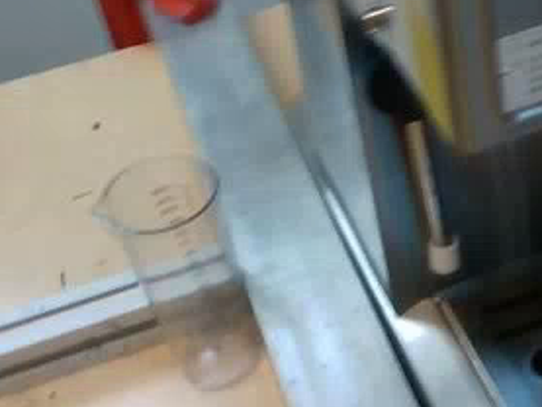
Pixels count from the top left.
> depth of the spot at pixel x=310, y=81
Estimated at 21.9 in.
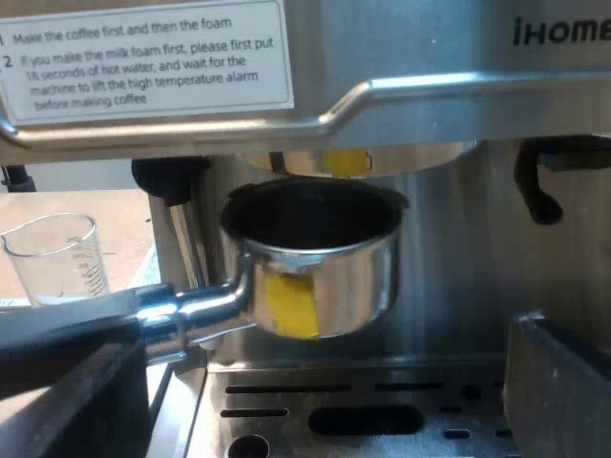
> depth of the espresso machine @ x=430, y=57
Estimated at 5.3 in.
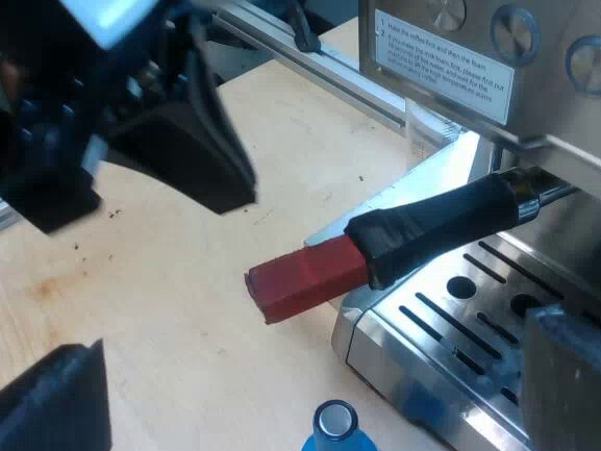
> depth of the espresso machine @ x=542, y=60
Estimated at 8.6 in.
